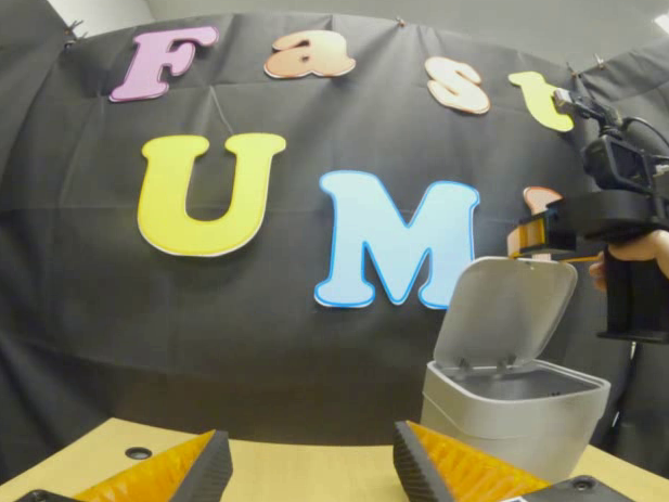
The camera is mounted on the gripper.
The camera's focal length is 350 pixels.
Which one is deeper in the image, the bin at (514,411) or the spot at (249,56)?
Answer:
The spot at (249,56) is deeper.
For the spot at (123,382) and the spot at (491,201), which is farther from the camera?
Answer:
The spot at (491,201) is farther.
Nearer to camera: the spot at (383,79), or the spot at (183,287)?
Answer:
Going with the spot at (183,287).
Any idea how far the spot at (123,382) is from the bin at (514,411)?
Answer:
About 82.6cm.
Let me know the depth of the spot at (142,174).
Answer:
That's 77.8cm.
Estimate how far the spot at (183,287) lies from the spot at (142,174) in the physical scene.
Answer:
My estimate is 36.1cm.
